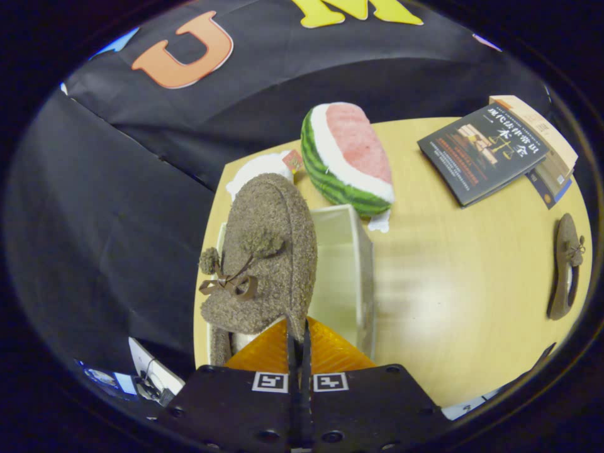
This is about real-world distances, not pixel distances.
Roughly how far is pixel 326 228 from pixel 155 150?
0.83 metres

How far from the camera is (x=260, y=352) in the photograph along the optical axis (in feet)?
0.28

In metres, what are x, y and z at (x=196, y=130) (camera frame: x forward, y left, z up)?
(0.568, 0.375, 0.392)

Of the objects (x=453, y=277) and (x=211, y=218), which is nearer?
(x=453, y=277)

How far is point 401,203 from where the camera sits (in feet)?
1.16

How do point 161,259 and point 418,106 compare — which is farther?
point 161,259

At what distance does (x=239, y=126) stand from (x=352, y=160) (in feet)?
1.59

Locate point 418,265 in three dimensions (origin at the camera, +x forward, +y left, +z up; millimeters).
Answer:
(297, -196, -74)

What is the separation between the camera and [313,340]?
100 mm

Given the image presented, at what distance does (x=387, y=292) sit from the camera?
30.0 centimetres

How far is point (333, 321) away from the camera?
30.0 cm

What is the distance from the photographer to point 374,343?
0.873 feet

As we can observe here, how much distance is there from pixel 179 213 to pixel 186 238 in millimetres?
131

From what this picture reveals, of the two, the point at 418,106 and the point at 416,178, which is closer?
the point at 416,178

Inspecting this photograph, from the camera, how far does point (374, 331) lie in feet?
0.91

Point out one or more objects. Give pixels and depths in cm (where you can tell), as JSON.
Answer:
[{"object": "worktop", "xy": [464, 302], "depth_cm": 22.8}, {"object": "open storage box", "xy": [353, 264]}]

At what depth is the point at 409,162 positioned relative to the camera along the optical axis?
0.38 m

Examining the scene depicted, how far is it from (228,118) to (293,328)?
680mm
